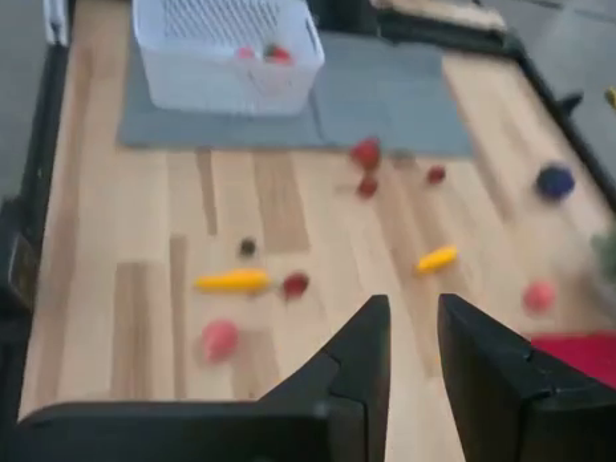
Question: Which way would a fan aimed from the pink ball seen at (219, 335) at the small red fruit seen at (367, 149) push the air, right or left as seen by the camera?
Answer: Right.

Question: Does moving the small red fruit seen at (367, 149) leftward, as the camera sees it, eat into the gap between it and the pink ball?
Answer: Yes.

Question: If you read the image row by row starting at the bottom edge, which of the pink ball or the small red fruit seen at (367, 149) comes up first?
Answer: The pink ball.

Question: If someone wrongly assumed the small red fruit seen at (367, 149) and the pink ball were equally far from the camera, would they underestimate or overestimate how big the pink ball is compared with the small red fruit seen at (367, 149)?
Answer: Overestimate.

